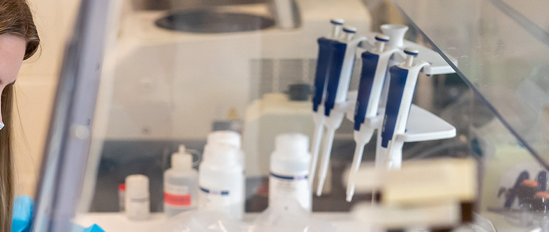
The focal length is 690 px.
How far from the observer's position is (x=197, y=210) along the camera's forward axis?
1386mm

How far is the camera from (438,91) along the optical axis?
4.81 feet

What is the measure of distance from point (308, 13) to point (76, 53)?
0.95m

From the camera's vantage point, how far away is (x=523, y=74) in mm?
824

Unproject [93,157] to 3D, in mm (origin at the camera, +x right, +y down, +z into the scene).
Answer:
(-152, 35, 564)

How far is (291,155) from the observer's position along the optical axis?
137cm

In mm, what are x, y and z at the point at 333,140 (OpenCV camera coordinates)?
(119, 51, 1423)

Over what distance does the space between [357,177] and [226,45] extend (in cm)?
52

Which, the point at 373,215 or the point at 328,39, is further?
the point at 328,39

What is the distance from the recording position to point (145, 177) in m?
1.50

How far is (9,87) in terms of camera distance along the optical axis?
110 centimetres

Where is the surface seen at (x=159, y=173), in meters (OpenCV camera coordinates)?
(-0.26, 0.13, 1.56)

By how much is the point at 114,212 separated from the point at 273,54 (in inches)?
20.2

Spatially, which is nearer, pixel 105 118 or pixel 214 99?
pixel 105 118

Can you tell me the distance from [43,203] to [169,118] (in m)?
1.03

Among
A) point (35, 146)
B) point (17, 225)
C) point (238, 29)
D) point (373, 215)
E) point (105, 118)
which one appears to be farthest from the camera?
point (35, 146)

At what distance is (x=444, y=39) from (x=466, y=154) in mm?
477

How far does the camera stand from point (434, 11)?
1144 mm

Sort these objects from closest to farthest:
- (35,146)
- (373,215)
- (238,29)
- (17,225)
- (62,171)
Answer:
1. (62,171)
2. (373,215)
3. (17,225)
4. (238,29)
5. (35,146)

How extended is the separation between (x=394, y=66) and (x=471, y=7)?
15 centimetres

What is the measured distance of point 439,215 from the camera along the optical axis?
924 millimetres

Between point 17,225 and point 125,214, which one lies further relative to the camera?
point 125,214

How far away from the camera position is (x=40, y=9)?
5.56 feet
